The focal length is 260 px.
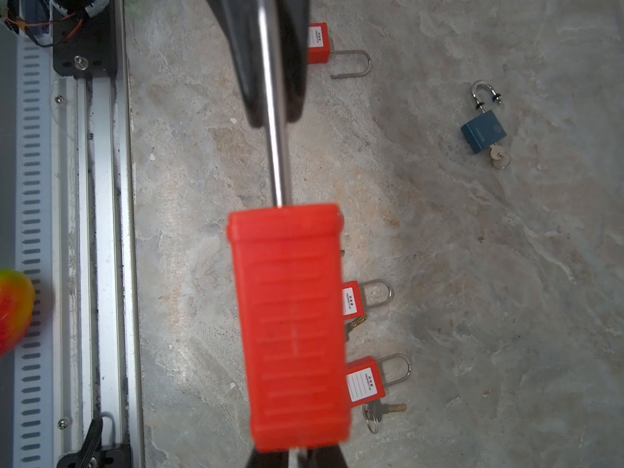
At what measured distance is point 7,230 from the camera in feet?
0.908

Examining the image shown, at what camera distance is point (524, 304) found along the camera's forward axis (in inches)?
14.00

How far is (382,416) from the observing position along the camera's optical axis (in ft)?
1.005

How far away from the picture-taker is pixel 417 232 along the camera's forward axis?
1.153ft

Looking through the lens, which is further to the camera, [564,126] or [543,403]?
[564,126]

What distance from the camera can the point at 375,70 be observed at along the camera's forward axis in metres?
0.384

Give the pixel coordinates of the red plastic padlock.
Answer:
[293, 324]

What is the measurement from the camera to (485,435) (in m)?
0.320

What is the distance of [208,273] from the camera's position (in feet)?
1.004

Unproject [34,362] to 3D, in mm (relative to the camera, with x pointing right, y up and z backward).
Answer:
(-310, -133, -258)

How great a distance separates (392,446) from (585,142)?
1.516ft

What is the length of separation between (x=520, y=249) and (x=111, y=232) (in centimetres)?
51.6

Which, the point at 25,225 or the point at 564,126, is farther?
the point at 564,126

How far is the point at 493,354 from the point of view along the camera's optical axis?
1.112 ft

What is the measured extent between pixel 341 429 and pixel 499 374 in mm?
384

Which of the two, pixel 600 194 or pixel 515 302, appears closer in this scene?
pixel 515 302

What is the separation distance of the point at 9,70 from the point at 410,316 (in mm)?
577

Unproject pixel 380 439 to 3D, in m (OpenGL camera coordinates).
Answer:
(0.079, -0.225, -0.302)
